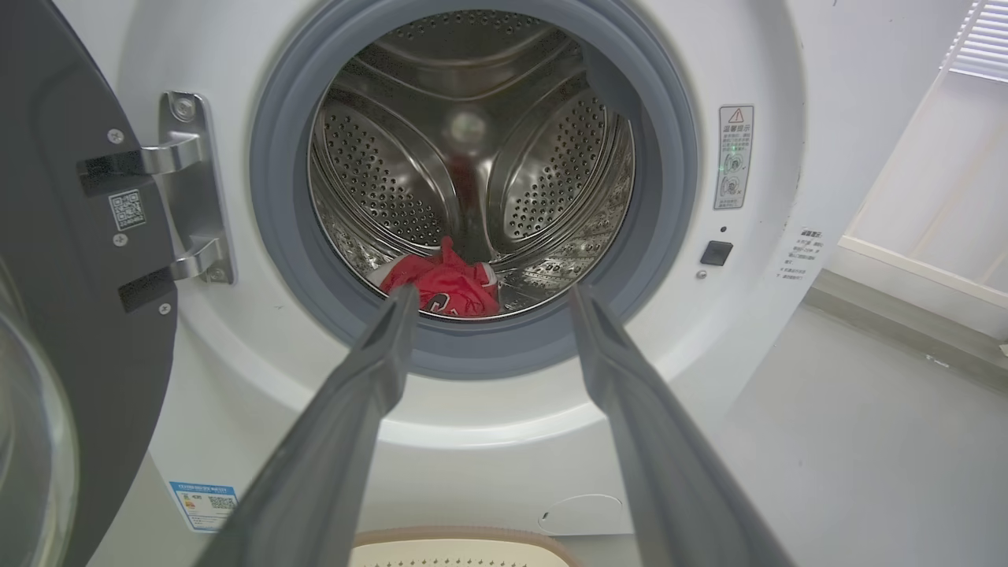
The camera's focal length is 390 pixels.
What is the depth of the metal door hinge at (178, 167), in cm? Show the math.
Real size ≈ 12.4 cm
Opposite edges: (166, 92), (196, 276)
Size in pixels = sqrt((196 - 166)^2 + (276 - 92)^2) = 186 px
Distance = focal length * real size / size in pixels = 390 * 12.4 / 186 = 26.0 cm
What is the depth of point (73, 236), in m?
0.195
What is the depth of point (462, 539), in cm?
42.3
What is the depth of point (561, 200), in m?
0.754
